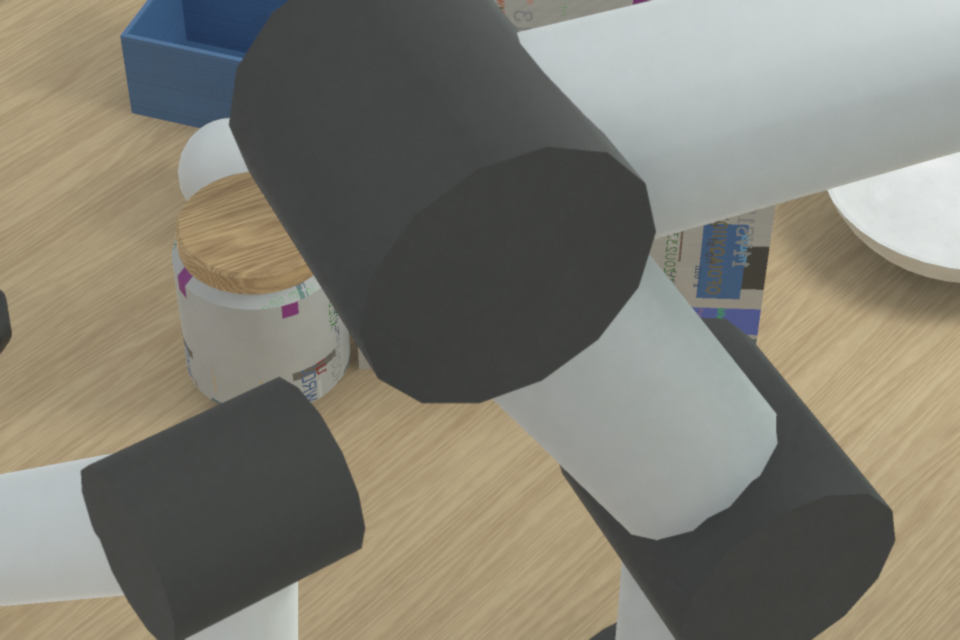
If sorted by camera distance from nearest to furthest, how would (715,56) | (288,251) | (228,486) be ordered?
1. (228,486)
2. (715,56)
3. (288,251)

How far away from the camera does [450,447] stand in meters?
1.053

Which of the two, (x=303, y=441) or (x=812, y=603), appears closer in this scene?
(x=303, y=441)

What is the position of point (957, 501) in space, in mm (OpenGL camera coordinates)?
(241, -92, -1028)

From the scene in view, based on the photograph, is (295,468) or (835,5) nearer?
(295,468)

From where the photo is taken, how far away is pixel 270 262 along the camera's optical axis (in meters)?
1.003

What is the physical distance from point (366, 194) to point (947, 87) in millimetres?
198

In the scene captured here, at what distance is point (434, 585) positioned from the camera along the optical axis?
0.989 meters

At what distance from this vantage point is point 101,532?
55.1 cm

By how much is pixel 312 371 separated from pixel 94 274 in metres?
0.168

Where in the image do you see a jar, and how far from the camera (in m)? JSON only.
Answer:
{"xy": [250, 298], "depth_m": 1.008}

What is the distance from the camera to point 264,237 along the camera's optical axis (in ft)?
3.335

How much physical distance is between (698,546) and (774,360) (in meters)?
0.379

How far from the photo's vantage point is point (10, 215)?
1181 millimetres

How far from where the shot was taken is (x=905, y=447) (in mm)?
1054

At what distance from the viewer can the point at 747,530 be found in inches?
28.46

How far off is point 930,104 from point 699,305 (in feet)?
1.364

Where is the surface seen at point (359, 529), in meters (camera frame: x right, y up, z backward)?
(-0.032, -0.056, -0.543)
